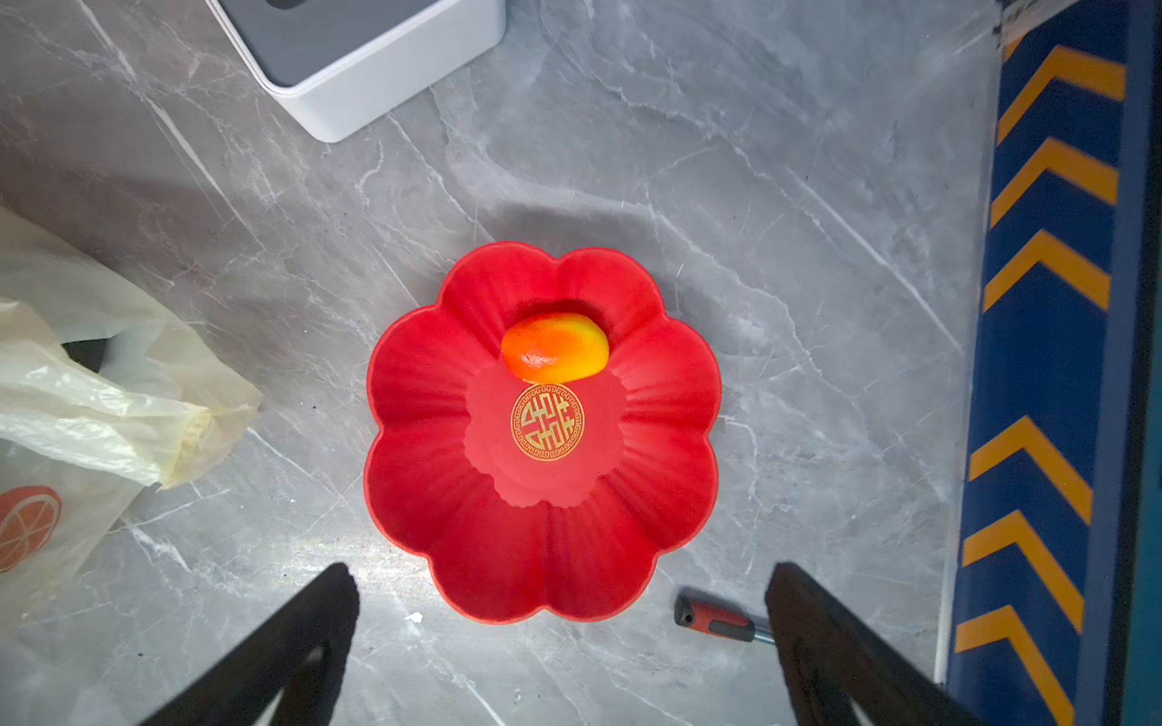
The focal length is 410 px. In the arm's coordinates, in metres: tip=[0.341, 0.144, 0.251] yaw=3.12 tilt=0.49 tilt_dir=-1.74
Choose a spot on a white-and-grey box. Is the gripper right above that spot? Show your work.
White-and-grey box: pixel (377, 81)
Where the gripper would land: (540, 422)
Offset right in the image ≈ -0.115 m
Offset up in the image ≈ 0.234 m
Image right, in the arm's axes = (cos(yaw), sin(yaw)) = (cos(3.12), sin(3.12)) = (-1.000, 0.022)
Image up, in the arm's axes = (-sin(yaw), cos(yaw)) = (-0.022, -1.000)
Move = offset right · image right + offset up · image up = -0.115 · (-1.000, 0.022) + 0.234 · (-0.022, -1.000) = (0.110, -0.237) m
New position = tip + move = (0.341, 0.144) + (0.110, -0.237) = (0.451, -0.093) m
Distance to move = √(0.110² + (-0.237)²) = 0.261 m
Lined up (within 0.02 m)? 0.261 ≥ 0.02, so no
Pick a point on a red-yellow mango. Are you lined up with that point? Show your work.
Red-yellow mango: pixel (555, 348)
Where the gripper would land: (540, 422)
Offset right in the image ≈ 0.010 m
Offset up in the image ≈ 0.056 m
Image right, in the arm's axes = (cos(yaw), sin(yaw)) = (cos(3.12), sin(3.12)) = (-1.000, 0.022)
Image up, in the arm's axes = (-sin(yaw), cos(yaw)) = (-0.022, -1.000)
Move = offset right · image right + offset up · image up = 0.010 · (-1.000, 0.022) + 0.056 · (-0.022, -1.000) = (-0.011, -0.056) m
New position = tip + move = (0.341, 0.144) + (-0.011, -0.056) = (0.330, 0.088) m
Distance to move = √((-0.011)² + (-0.056)²) = 0.057 m
Lined up (within 0.02 m)? 0.057 ≥ 0.02, so no
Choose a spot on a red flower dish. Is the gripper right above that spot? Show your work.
Red flower dish: pixel (440, 503)
Where the gripper would land: (540, 422)
Offset right in the image ≈ -0.074 m
Offset up in the image ≈ -0.050 m
Image right, in the arm's axes = (cos(yaw), sin(yaw)) = (cos(3.12), sin(3.12)) = (-1.000, 0.022)
Image up, in the arm's axes = (-sin(yaw), cos(yaw)) = (-0.022, -1.000)
Move = offset right · image right + offset up · image up = -0.074 · (-1.000, 0.022) + (-0.050) · (-0.022, -1.000) = (0.075, 0.048) m
New position = tip + move = (0.341, 0.144) + (0.075, 0.048) = (0.416, 0.192) m
Distance to move = √(0.075² + 0.048²) = 0.089 m
Lined up (within 0.02 m)? 0.089 ≥ 0.02, so no
